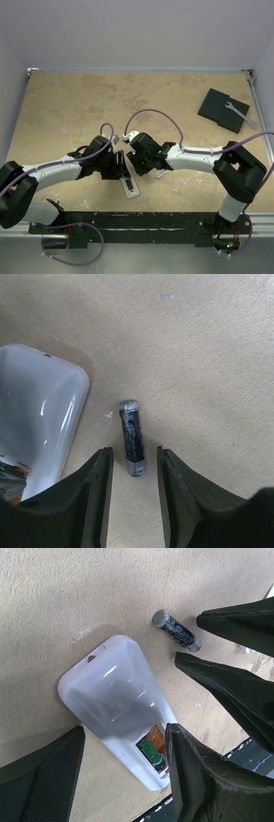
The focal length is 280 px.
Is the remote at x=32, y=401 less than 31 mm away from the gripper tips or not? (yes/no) no
